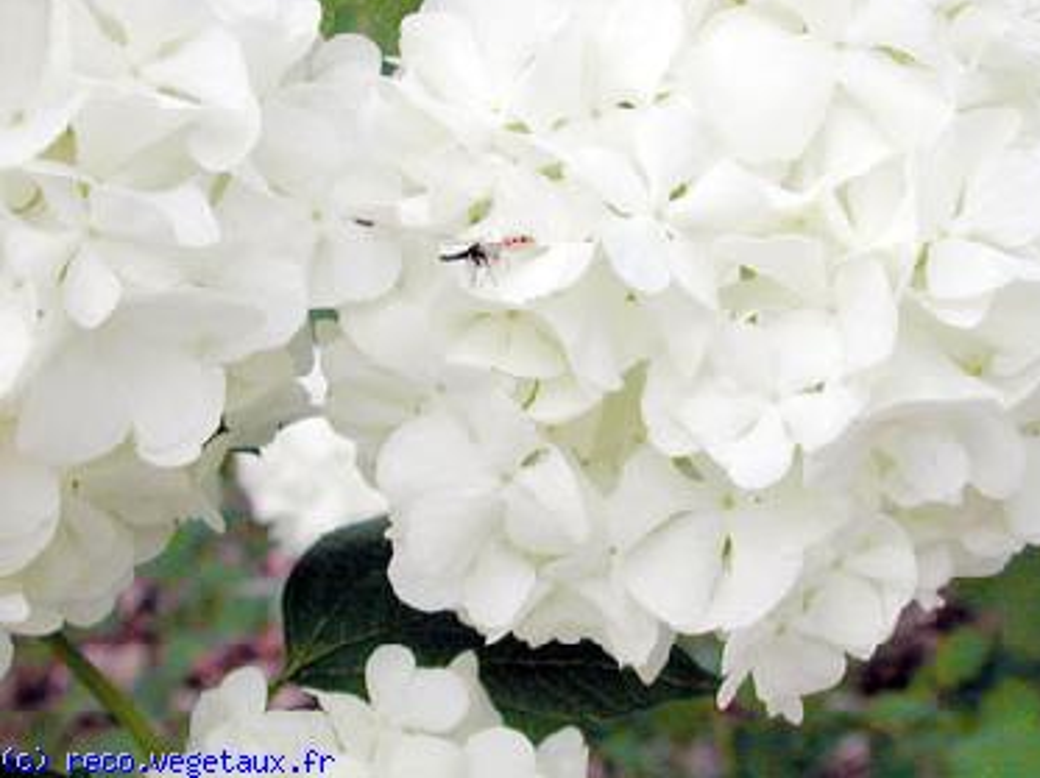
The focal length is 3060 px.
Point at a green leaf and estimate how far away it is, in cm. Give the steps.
Position in the image: (508, 667)
Opposite edges: (285, 595), (709, 690)
Apparent span = sqrt((709 - 285)^2 + (690 - 595)^2) = 435 px
True span ≈ 4.3 cm
Distance = focal length * true span / apparent span = 3060 * 4.3 / 435 = 30.2 cm
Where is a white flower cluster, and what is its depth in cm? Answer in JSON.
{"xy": [751, 263], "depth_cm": 24.6}
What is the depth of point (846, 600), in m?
0.255
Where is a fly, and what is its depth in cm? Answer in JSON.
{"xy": [486, 252], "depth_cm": 25.1}
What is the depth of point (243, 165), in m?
0.245
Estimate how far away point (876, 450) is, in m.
0.251
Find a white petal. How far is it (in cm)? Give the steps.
Position in the image: (762, 85)
Opposite edges: (715, 20), (804, 149)
Apparent span = sqrt((804 - 715)^2 + (149 - 20)^2) = 157 px
True span ≈ 1.3 cm
Distance = focal length * true span / apparent span = 3060 * 1.3 / 157 = 25.3 cm
